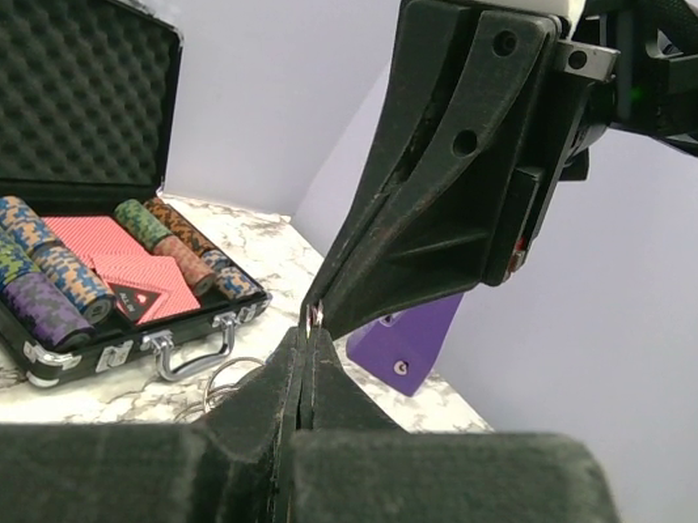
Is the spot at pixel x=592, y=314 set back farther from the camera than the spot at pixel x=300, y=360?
Yes
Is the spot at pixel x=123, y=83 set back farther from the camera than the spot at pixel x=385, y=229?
Yes
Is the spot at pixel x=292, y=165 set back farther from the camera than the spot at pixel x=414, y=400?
Yes
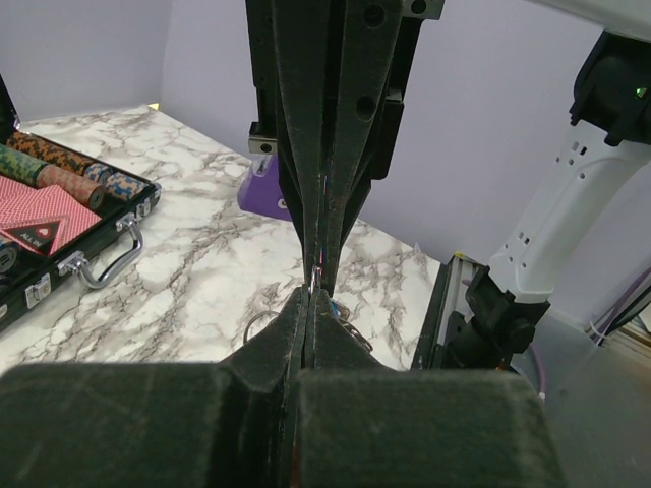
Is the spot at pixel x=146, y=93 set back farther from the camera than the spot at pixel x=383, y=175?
Yes
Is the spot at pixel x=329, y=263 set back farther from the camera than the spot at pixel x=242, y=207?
No
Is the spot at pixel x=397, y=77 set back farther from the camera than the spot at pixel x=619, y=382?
No
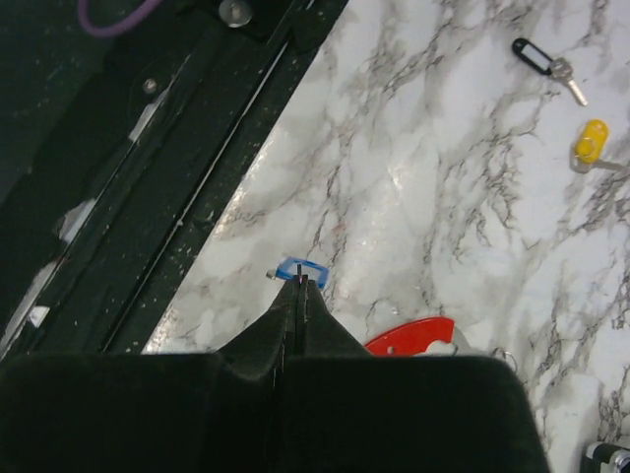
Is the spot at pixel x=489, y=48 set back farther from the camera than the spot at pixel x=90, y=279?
Yes
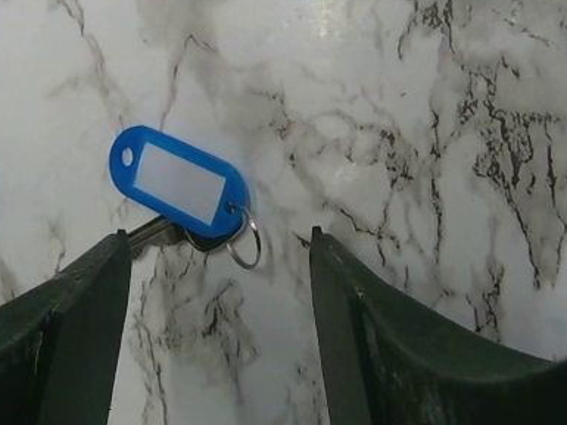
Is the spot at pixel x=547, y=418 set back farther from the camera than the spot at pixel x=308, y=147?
No
